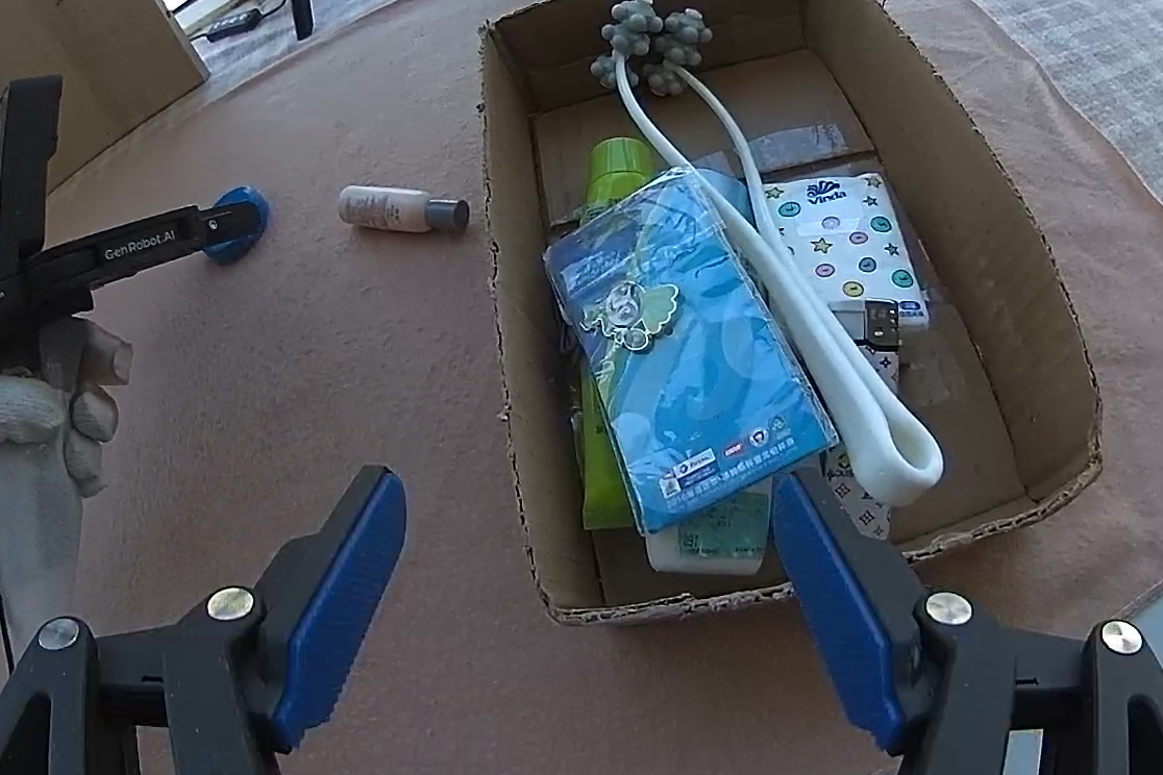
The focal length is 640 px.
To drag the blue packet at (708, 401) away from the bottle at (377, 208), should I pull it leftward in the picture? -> no
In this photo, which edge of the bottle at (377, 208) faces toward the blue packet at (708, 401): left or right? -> right
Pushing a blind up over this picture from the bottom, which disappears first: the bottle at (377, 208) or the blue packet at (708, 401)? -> the blue packet
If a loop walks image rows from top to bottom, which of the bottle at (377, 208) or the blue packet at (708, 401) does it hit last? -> the blue packet
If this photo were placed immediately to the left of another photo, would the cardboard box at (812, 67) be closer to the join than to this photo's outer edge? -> yes
